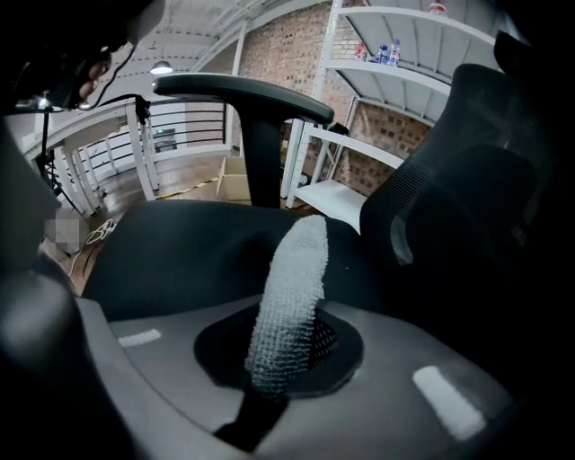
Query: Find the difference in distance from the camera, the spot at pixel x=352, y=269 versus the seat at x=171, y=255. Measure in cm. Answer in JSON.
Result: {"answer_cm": 7.1}
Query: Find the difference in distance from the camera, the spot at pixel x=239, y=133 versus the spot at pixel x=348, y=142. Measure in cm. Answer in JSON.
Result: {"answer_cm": 157.5}
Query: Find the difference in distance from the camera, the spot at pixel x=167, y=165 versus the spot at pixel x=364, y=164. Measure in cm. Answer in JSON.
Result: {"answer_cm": 40.7}
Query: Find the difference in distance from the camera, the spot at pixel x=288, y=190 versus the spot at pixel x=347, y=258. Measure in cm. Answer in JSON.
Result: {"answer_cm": 98.1}
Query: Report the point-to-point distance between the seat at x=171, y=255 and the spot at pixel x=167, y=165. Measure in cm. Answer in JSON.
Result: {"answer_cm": 230.6}
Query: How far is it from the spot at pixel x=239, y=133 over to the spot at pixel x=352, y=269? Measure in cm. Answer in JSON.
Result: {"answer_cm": 286.6}
